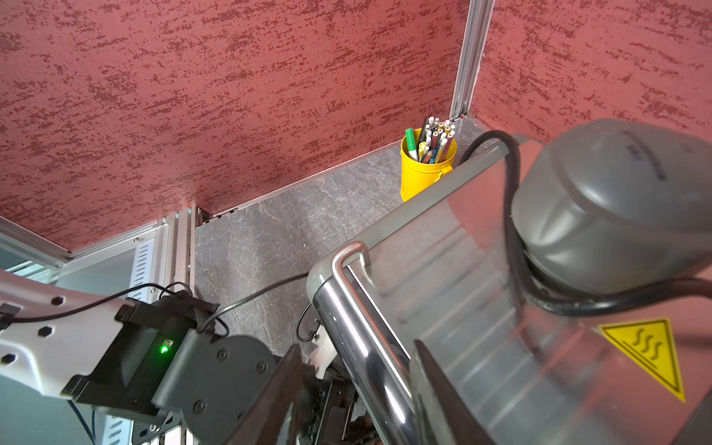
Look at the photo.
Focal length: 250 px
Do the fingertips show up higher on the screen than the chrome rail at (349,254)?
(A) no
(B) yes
(A) no
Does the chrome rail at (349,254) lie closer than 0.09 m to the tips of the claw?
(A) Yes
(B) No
(A) Yes
